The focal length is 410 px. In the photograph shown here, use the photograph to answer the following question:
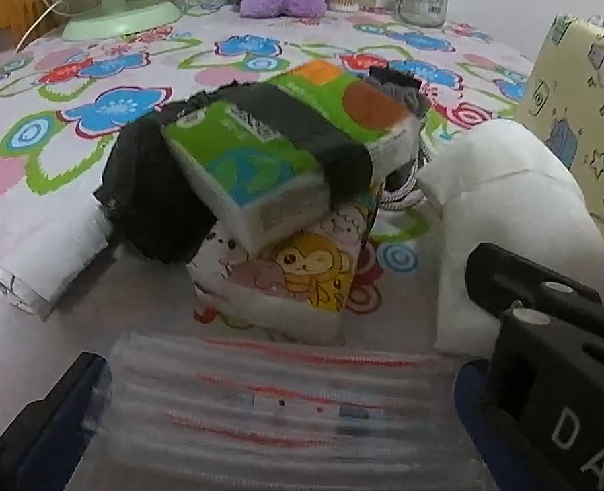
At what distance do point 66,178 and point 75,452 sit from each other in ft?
0.550

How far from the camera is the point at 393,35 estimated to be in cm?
46.3

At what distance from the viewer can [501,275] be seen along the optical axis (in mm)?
107

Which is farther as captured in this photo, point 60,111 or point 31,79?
point 31,79

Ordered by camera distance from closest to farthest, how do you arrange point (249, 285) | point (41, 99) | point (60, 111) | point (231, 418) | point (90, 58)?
point (231, 418) → point (249, 285) → point (60, 111) → point (41, 99) → point (90, 58)

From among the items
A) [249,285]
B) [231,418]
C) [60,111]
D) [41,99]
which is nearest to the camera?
[231,418]

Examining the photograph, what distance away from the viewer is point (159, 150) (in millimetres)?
132

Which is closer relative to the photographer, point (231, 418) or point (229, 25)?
point (231, 418)

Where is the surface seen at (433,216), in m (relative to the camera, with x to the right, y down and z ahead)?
(0.063, -0.013, 0.191)

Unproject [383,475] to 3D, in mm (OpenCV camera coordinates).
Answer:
(23, 63, 100)

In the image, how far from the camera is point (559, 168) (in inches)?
4.98

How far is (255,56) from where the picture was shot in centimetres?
35.6

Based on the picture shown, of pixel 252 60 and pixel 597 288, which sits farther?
pixel 252 60

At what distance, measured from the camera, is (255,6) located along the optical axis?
48.4 centimetres

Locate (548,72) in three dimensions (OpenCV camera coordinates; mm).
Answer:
(147, -100, 197)

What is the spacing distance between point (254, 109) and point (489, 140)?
8.4cm

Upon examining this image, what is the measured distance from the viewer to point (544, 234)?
111 mm

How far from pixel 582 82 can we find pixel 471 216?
12.6cm

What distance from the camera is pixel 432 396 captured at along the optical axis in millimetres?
113

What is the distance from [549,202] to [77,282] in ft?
0.569

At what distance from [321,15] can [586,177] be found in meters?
0.457

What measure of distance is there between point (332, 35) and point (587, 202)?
35.6cm

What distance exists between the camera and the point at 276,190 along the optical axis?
114 millimetres
